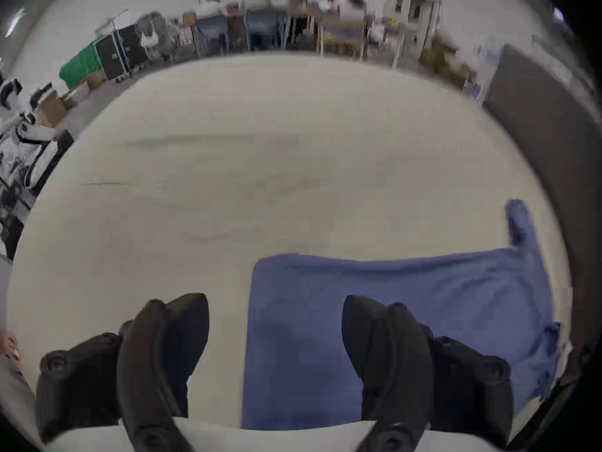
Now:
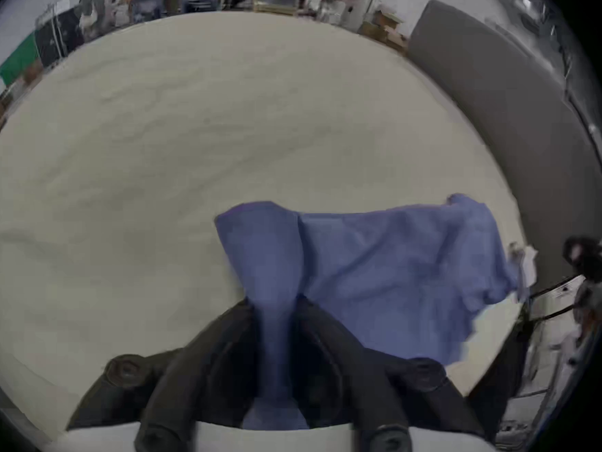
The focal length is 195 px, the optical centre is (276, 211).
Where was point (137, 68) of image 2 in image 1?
[232, 152]
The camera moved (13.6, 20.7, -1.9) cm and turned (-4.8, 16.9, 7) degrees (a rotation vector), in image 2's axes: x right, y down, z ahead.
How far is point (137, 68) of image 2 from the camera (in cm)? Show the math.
Match in image 1: (232, 152)
Lens distortion: too large to triangulate
Depth: about 27.1 cm
